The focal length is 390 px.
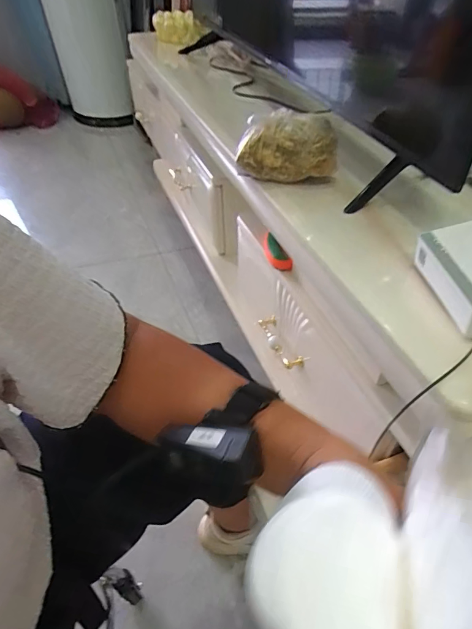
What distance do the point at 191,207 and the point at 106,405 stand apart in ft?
3.865

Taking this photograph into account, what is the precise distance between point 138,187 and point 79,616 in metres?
1.750

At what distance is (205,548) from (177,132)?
1.172 metres

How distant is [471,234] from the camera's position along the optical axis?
0.444m

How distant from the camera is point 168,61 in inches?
54.90

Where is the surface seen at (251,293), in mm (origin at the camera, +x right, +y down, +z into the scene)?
(55, -44, 1193)

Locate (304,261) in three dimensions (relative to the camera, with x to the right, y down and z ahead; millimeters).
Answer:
(104, -67, 575)

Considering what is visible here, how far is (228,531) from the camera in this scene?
0.622 metres

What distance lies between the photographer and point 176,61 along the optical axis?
1.373m

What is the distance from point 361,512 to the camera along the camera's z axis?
18.8cm

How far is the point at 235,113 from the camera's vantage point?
1.054 m

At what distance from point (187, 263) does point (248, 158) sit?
2.948 feet

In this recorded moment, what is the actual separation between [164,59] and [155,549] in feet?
4.591

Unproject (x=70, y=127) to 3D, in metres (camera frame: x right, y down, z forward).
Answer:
(-0.833, -0.920, 2.392)

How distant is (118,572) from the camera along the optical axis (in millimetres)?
586

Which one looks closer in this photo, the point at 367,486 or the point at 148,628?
the point at 367,486

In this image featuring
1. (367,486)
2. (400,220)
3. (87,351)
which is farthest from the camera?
(400,220)

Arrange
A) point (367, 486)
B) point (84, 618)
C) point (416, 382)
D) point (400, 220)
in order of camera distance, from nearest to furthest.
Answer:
point (367, 486)
point (416, 382)
point (84, 618)
point (400, 220)

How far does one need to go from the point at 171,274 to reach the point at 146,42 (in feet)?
2.388

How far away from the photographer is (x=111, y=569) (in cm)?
57.4

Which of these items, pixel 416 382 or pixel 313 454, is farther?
pixel 416 382

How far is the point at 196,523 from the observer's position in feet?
2.277

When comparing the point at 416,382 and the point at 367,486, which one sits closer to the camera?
the point at 367,486
